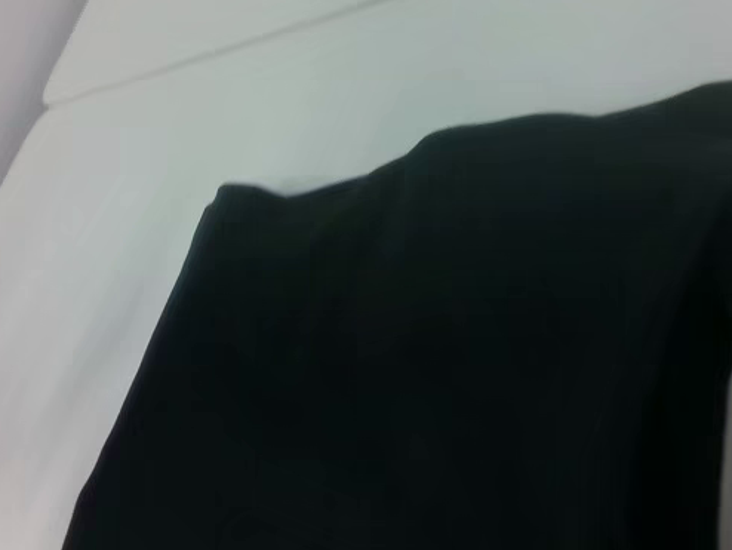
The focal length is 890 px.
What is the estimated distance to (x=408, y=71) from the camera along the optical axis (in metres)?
0.42

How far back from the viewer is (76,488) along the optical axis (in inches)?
17.66

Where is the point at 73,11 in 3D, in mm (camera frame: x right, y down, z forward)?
(-275, -248, 844)

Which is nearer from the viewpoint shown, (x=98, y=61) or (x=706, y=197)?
(x=706, y=197)

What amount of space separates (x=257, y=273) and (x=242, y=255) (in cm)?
2.0

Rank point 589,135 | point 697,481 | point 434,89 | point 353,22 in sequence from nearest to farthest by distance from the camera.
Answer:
1. point 697,481
2. point 589,135
3. point 434,89
4. point 353,22

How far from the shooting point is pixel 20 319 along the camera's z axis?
60.6 cm

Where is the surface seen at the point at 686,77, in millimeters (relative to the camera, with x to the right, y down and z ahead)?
(109, -67, 307)

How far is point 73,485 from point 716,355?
32.5 cm

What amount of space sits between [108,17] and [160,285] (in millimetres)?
372

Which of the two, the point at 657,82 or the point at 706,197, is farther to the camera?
the point at 657,82

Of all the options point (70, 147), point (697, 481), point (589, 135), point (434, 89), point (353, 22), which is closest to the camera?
point (697, 481)

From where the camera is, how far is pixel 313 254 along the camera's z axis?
1.260ft

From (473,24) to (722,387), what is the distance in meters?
0.21

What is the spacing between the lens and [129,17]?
28.62 inches

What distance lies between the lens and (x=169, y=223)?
1.684 ft

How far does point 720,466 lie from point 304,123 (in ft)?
0.93

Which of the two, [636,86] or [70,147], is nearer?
[636,86]

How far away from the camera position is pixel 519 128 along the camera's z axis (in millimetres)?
337

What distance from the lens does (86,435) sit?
0.47 metres

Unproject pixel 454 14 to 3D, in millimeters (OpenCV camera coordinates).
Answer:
(41, -121, 416)

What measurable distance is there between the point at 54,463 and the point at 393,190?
0.25 meters

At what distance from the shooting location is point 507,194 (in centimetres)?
32.2
